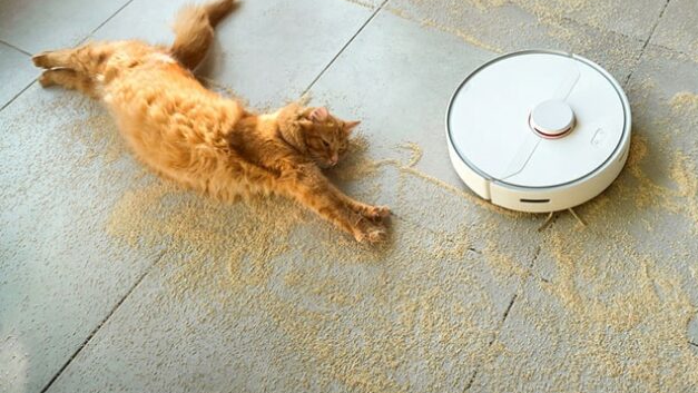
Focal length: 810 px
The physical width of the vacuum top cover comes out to 0.35 m.
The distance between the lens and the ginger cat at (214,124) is 1.57 m.
